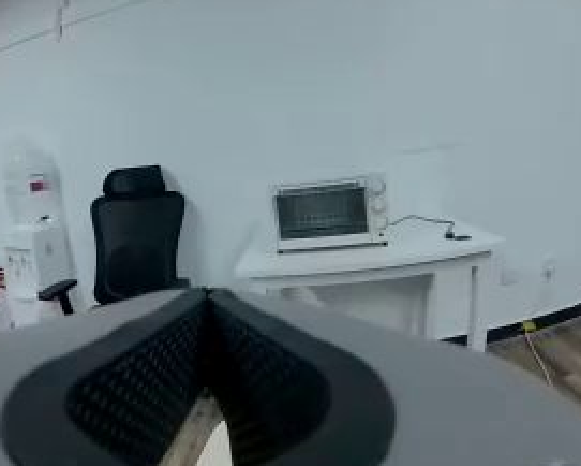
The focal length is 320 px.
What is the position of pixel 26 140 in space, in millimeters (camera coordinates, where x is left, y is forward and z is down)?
(1604, 1507, -479)

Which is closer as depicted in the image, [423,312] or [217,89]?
[217,89]

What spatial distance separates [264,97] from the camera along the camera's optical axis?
151.2 centimetres

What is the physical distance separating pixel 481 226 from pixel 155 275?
162.6cm

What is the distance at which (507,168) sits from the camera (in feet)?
5.119

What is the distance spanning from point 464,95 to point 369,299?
43.68 inches

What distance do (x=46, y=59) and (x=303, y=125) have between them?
1.725 m

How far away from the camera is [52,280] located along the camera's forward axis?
1610mm

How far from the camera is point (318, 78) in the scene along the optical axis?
148.3 centimetres

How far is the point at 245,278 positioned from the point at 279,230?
21.9 centimetres

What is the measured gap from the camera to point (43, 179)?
154.3 cm

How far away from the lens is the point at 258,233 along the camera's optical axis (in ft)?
5.489

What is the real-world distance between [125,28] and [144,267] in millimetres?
1365

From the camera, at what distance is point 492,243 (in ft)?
3.453

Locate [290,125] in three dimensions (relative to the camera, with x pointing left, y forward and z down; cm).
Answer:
(-1.2, 154.1, -51.9)

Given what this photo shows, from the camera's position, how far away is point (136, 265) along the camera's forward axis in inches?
60.06

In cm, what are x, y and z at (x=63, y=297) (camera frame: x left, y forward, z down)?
(99.4, 127.8, 35.2)

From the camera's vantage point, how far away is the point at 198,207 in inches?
65.15

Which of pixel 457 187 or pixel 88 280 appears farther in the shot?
pixel 88 280

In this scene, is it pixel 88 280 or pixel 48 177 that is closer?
pixel 48 177

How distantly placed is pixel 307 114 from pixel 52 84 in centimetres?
161.2
